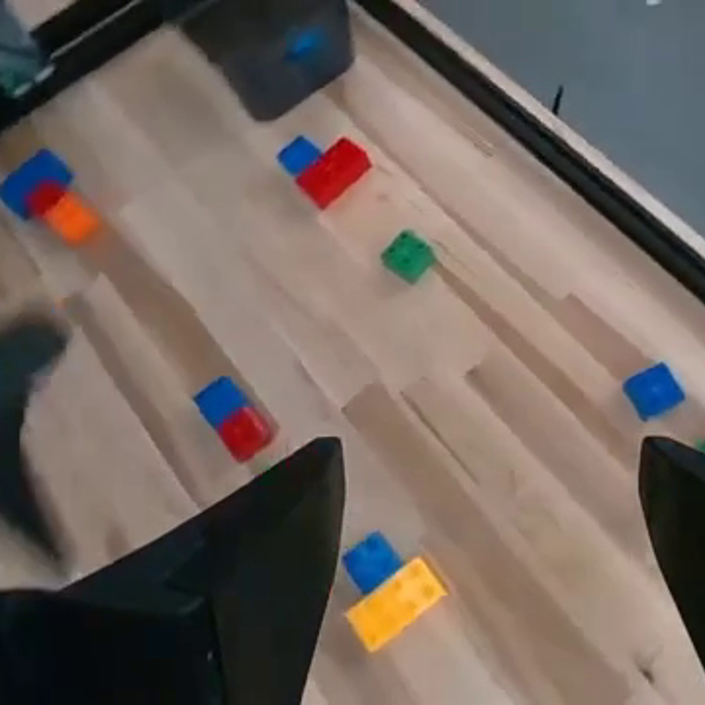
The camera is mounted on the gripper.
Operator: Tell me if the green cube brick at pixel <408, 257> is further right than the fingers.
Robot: Nope
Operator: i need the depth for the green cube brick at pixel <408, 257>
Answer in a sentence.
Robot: The photo places the green cube brick at pixel <408, 257> at a depth of 0.526 meters.
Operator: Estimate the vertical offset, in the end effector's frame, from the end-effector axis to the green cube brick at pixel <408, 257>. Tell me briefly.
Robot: Go 0.054 meters down.
